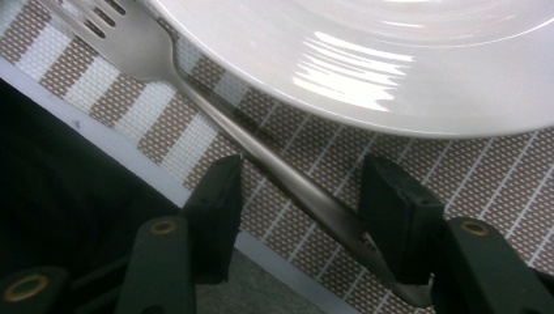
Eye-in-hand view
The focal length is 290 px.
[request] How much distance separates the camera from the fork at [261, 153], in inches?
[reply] 4.2 in, roughly.
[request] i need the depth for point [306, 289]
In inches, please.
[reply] Around 4.3 in.
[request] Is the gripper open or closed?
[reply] It is open.
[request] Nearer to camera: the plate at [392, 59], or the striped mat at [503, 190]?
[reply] The plate sits closer.
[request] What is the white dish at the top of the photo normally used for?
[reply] It is normally used for serving and eating food.
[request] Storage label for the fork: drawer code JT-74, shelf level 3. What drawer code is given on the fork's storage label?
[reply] The drawer code for the fork is JT-74.
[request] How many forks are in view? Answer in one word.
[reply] One
